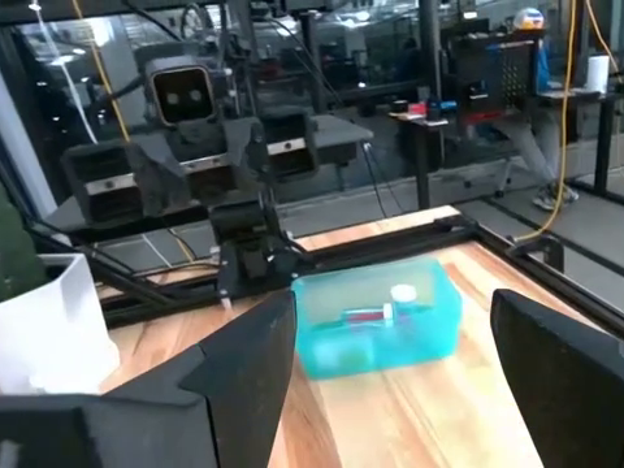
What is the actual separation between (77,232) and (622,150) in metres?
4.303

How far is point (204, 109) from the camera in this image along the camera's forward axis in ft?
1.128

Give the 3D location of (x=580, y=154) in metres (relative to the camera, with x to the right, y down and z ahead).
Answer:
(2.306, -0.689, 3.349)

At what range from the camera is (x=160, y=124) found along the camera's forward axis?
333 mm

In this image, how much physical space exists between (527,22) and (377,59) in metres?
1.408

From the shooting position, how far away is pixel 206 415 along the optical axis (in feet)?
0.195

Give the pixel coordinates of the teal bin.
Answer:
(377, 319)

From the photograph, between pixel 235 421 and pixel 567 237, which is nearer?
pixel 235 421

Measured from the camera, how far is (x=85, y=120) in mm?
3386

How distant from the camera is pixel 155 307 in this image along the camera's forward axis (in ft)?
2.052

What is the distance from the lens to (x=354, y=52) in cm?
338.6

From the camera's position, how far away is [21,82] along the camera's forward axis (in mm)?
3257

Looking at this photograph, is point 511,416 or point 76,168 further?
point 511,416

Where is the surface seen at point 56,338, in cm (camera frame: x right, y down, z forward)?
(-26.1, 10.8, 46.1)

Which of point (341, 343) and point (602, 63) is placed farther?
point (602, 63)

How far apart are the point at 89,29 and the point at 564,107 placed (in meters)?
3.334

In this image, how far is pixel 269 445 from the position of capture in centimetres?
8.7

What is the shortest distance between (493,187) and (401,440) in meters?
3.401
